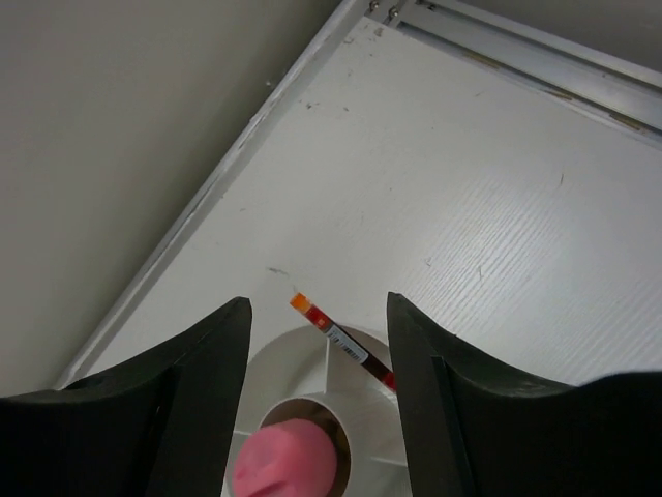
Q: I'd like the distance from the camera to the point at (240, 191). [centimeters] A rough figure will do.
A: Approximately 45cm.
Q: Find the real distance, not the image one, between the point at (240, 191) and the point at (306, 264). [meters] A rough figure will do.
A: Approximately 0.12m.
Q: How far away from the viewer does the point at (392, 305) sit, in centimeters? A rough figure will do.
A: 14cm.
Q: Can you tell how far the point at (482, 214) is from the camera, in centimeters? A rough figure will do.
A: Depth: 33cm.
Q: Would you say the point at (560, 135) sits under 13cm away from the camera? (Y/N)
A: N
